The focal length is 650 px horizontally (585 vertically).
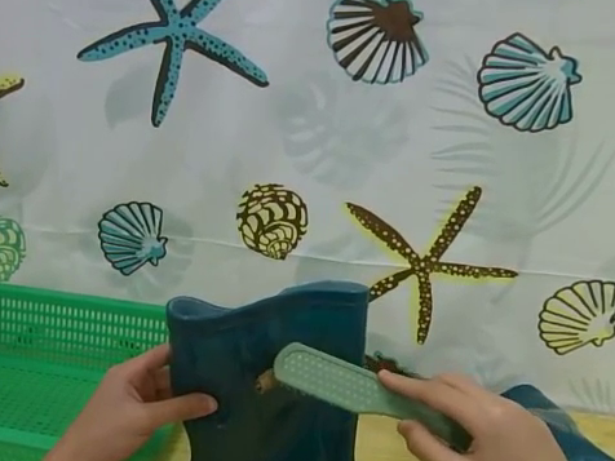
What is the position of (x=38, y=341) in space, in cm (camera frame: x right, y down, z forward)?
(-33.8, 15.4, 78.0)

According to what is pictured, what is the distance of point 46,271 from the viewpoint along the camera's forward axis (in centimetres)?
78.3

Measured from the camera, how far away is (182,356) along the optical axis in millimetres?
474

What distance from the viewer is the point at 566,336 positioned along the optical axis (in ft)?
2.522

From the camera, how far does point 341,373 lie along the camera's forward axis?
0.467m

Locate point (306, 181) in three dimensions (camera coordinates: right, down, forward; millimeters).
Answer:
(-2, -57, 701)

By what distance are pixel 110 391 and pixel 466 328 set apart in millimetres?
447

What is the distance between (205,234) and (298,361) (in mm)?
320

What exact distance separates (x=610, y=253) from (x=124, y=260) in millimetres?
546

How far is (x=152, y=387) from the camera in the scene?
50.0 centimetres

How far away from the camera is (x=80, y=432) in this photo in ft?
1.464

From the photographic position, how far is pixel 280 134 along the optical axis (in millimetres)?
680

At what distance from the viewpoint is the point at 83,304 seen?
0.751 meters

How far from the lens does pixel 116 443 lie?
447 millimetres

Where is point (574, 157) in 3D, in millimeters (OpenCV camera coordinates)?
(263, -80, 678)
